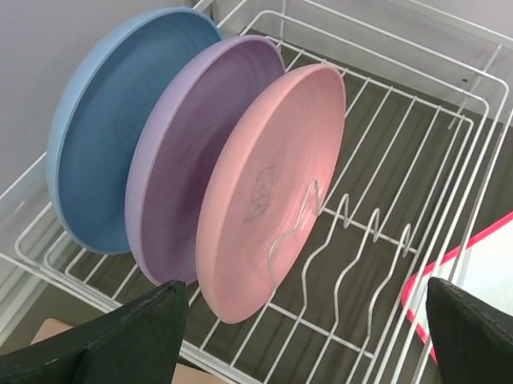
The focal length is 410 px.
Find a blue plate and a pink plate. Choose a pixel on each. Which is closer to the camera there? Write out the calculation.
Blue plate: pixel (115, 87), depth ≈ 26.2 cm
Pink plate: pixel (281, 146), depth ≈ 31.1 cm
Compare the depths: 26.2 < 31.1
Closer: blue plate
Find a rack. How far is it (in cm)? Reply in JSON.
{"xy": [331, 354], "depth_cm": 36.1}
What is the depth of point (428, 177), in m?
0.450
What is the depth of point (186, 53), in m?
0.307
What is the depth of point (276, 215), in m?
0.353
